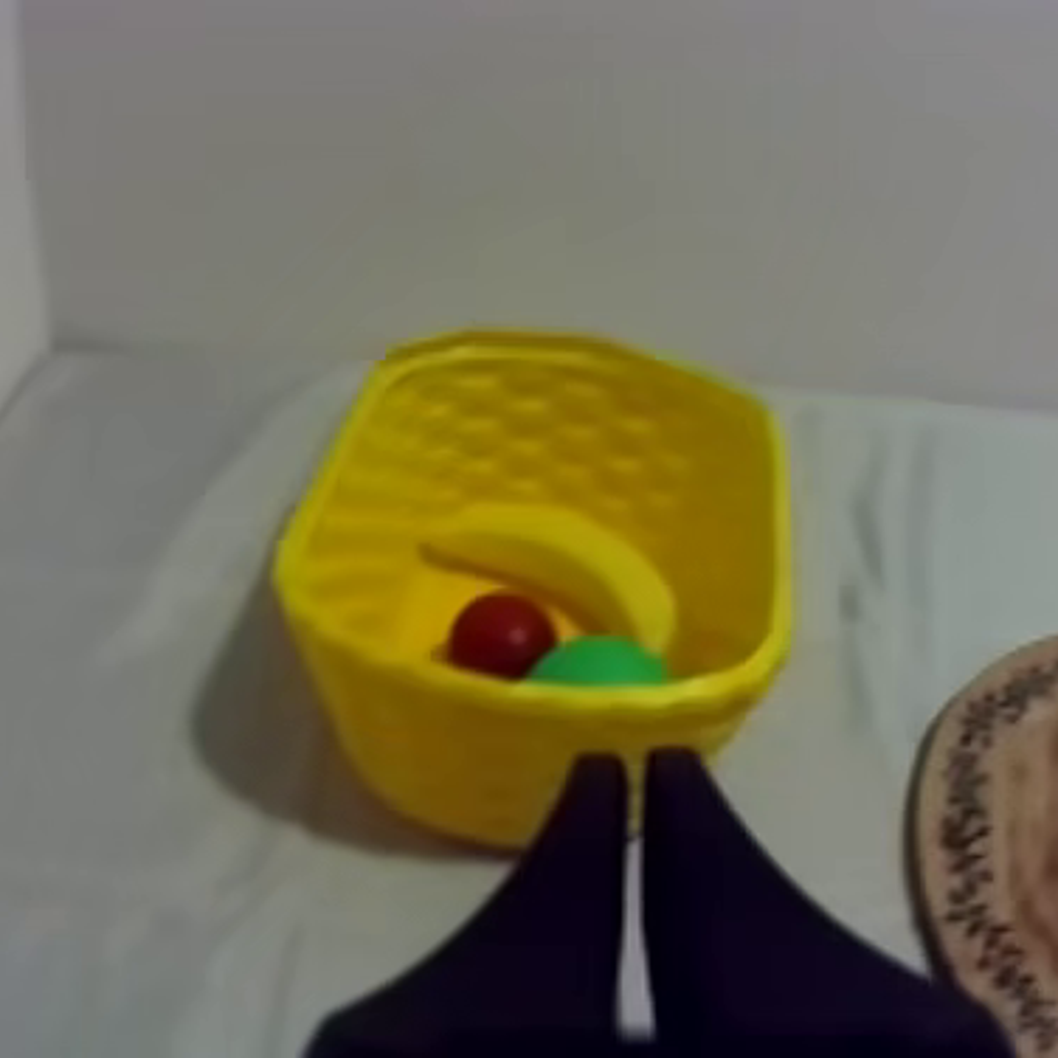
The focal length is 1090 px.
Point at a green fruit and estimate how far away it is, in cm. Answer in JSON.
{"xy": [586, 651], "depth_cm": 44.2}
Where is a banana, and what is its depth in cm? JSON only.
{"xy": [536, 544], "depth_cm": 54.8}
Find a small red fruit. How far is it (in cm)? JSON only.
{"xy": [502, 637], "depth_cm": 47.9}
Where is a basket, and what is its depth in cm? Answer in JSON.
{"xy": [555, 420], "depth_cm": 55.6}
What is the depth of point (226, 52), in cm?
60.6
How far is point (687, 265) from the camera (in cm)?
70.3
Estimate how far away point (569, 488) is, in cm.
57.2
